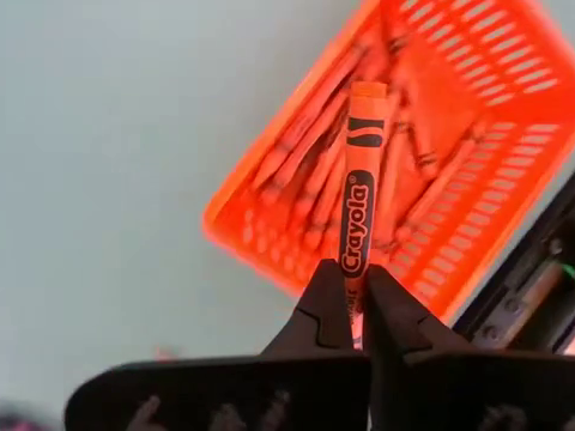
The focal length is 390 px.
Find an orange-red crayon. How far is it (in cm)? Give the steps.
Location: (282, 178)
Edges: (264, 202), (345, 92)
Size in pixels = sqrt((345 - 264)^2 + (202 - 92)^2) = 137 px
Real size ≈ 6.7 cm
Depth = focal length * real size / size in pixels = 390 * 6.7 / 137 = 19.1 cm
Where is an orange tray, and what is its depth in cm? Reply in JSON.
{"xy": [497, 71], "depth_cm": 19.5}
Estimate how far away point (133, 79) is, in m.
0.170
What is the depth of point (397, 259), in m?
0.213
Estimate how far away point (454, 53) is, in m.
0.200
